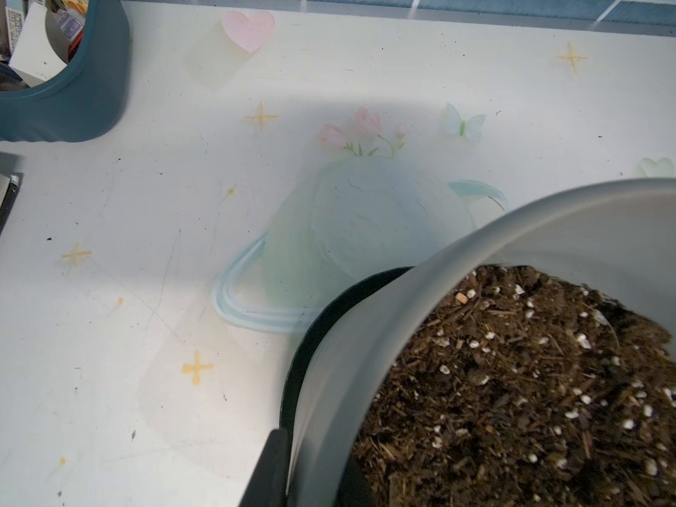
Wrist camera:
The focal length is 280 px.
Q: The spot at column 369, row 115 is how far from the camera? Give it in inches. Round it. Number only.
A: 11
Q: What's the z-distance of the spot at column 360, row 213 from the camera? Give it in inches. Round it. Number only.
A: 10
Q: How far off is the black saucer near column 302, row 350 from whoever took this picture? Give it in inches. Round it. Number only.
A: 9
